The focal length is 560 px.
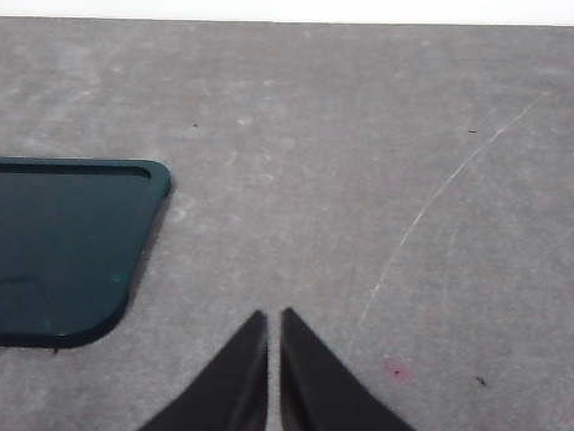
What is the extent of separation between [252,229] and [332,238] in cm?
4.8

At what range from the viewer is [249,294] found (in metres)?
0.295

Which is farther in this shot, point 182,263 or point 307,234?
point 307,234

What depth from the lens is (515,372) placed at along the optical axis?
0.259 m

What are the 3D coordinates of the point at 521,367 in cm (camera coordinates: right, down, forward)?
(10.6, 6.9, 26.1)

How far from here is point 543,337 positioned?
27.6 cm

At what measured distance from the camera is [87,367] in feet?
0.836

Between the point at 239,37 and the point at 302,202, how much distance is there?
33.5cm

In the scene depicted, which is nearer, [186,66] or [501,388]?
[501,388]

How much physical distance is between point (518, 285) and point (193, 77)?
1.167 ft

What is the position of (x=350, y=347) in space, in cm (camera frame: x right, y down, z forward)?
(3.0, 6.2, 26.7)

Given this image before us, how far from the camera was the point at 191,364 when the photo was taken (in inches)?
10.12

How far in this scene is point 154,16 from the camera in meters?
0.675

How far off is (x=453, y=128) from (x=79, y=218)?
295 millimetres

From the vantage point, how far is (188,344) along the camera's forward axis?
26.7 cm

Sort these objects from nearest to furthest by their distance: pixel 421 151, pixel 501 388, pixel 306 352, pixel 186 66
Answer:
pixel 306 352 → pixel 501 388 → pixel 421 151 → pixel 186 66

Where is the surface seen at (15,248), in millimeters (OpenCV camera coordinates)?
(-155, 19, 316)

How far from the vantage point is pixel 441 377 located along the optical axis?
255mm

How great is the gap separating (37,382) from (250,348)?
0.185 m

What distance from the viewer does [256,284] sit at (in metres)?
0.302

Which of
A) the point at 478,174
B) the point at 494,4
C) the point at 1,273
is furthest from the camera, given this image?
the point at 494,4

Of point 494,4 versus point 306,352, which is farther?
point 494,4

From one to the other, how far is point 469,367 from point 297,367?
0.189 meters
